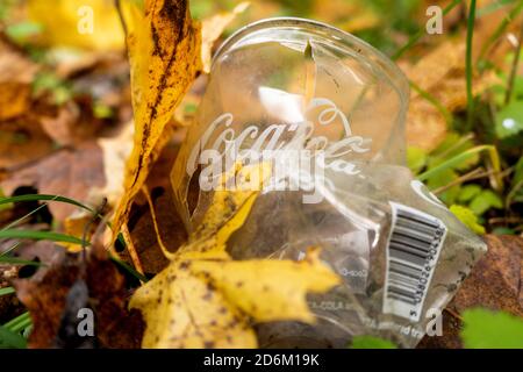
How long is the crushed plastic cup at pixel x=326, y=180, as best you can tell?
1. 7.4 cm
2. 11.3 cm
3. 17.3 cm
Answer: 2
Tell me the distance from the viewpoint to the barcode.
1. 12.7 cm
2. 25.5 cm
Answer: 2
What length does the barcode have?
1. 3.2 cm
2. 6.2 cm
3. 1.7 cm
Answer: 1
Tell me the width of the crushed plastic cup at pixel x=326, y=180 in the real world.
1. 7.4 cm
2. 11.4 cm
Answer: 1
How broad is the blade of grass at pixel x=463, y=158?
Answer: 0.3 cm.
